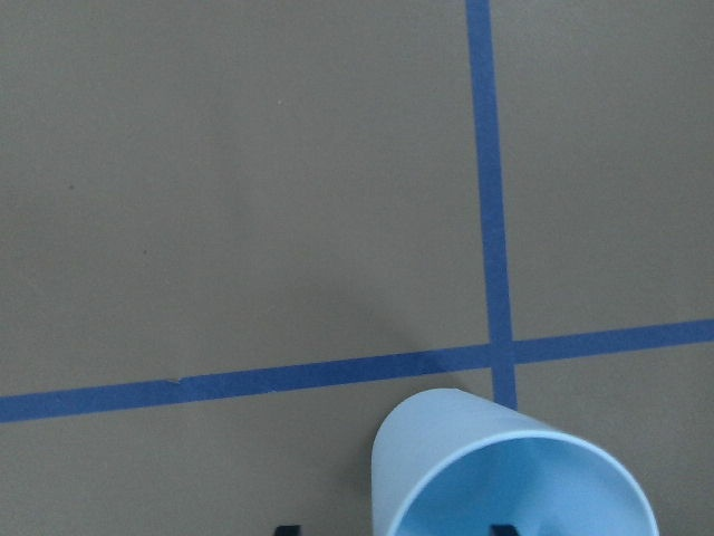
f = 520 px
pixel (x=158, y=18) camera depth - 197 mm
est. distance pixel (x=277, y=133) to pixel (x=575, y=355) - 155 mm
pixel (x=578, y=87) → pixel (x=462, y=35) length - 54 mm
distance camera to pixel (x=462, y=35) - 211 mm
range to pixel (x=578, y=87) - 217 mm
